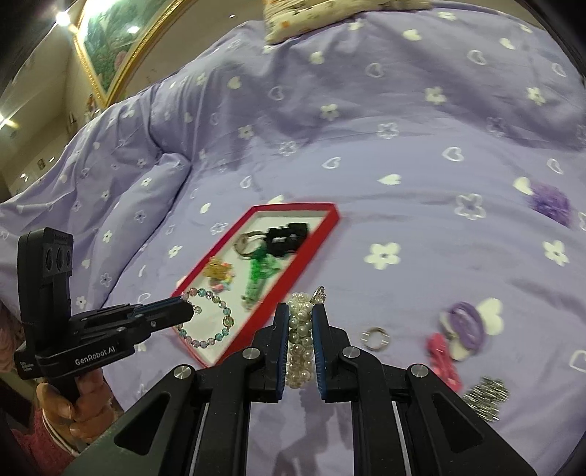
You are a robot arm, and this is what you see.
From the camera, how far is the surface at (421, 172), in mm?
318 mm
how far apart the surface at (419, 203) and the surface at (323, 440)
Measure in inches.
12.1 in
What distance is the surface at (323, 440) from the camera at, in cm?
13.9 cm
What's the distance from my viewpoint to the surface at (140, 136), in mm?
718 mm
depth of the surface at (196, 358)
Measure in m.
0.234 m
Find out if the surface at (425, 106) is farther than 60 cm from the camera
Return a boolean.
False
